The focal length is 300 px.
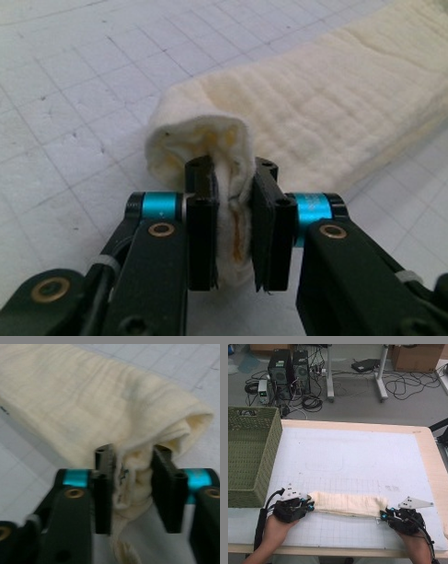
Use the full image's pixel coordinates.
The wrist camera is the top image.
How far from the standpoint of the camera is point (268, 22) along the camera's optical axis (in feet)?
0.67

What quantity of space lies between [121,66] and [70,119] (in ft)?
0.14

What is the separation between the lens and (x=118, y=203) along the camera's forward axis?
11.2 centimetres

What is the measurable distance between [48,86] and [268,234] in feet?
0.40

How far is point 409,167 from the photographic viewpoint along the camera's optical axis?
0.514 ft

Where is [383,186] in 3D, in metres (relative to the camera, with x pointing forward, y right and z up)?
(0.146, 0.073, -0.009)

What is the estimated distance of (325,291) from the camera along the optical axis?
0.06 m

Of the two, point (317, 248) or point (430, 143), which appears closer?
point (317, 248)

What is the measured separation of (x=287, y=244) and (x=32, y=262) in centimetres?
8.1

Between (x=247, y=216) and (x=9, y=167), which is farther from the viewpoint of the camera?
(x=9, y=167)

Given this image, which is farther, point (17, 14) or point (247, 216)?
point (17, 14)

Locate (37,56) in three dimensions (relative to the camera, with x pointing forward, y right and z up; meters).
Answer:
(0.143, -0.093, 0.055)

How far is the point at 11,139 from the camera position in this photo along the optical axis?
0.380 ft

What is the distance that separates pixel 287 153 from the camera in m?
0.10

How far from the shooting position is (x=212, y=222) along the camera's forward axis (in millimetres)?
75

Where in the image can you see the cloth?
(352, 98)

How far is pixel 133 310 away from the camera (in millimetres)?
47
